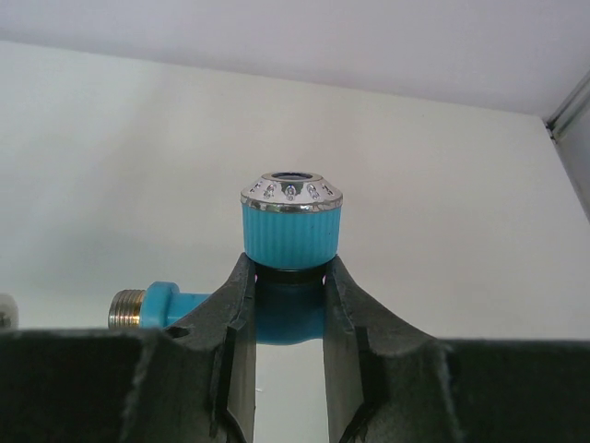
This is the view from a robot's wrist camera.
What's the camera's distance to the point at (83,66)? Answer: 24.8 in
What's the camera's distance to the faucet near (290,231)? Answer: 4.9 in
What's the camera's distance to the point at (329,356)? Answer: 4.4 in
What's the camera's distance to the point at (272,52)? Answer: 24.7 in
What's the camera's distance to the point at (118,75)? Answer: 24.6 in
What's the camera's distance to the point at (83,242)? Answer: 17.1 in
